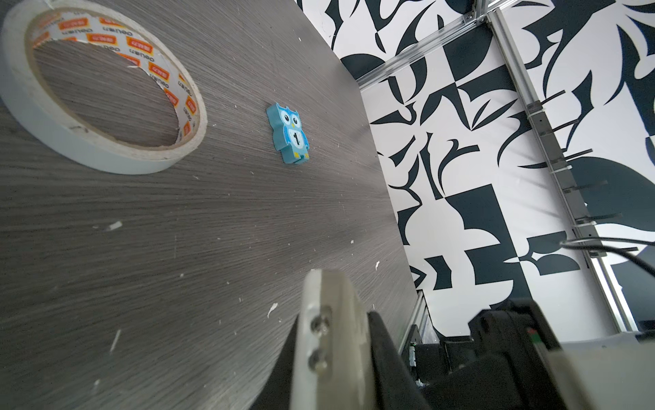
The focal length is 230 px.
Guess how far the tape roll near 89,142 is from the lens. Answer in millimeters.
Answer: 114
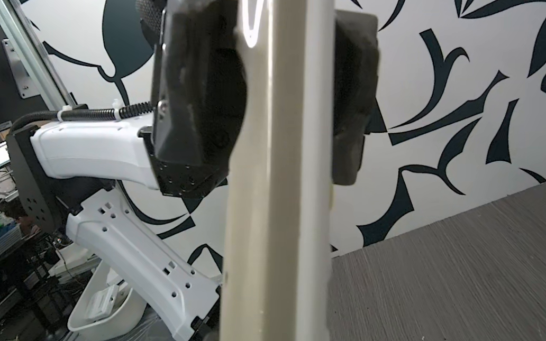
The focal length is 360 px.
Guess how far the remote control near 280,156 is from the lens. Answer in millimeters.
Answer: 64
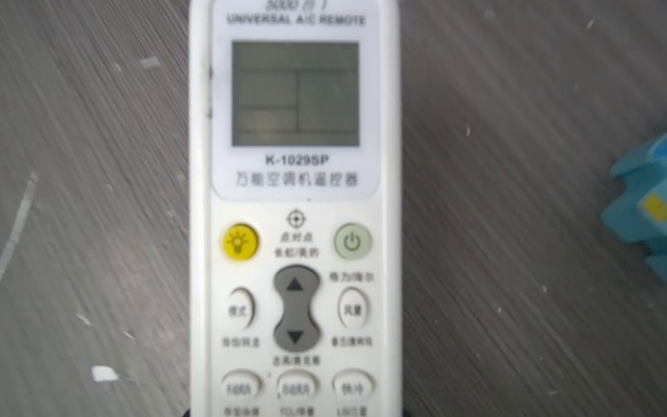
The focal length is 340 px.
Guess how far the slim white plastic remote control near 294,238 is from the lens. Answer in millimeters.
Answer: 77
